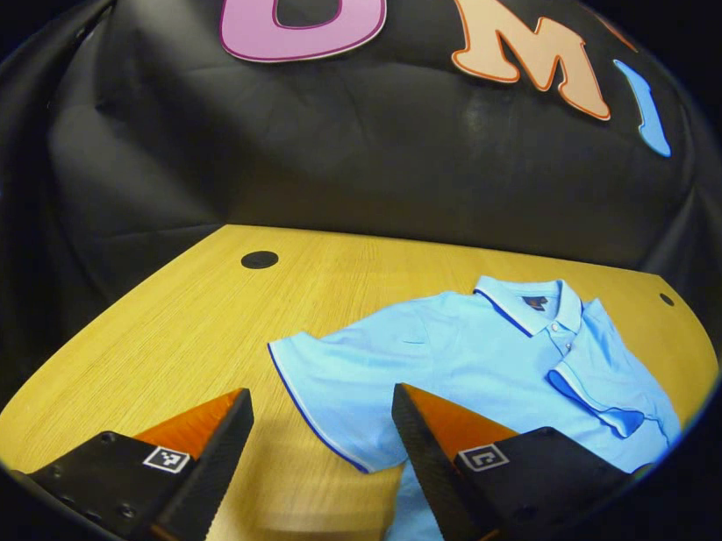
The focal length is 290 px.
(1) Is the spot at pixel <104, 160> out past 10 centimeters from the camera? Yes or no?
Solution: Yes.
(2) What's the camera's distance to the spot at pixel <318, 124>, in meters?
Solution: It's about 0.349 meters away.
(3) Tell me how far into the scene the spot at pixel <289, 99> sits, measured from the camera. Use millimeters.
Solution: 326 millimeters or so.
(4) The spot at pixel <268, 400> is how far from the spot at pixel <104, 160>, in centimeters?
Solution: approx 56.2 centimeters
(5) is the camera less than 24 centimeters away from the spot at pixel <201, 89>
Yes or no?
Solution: No.
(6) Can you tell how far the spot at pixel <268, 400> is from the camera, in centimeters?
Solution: 17.0 centimeters or so.
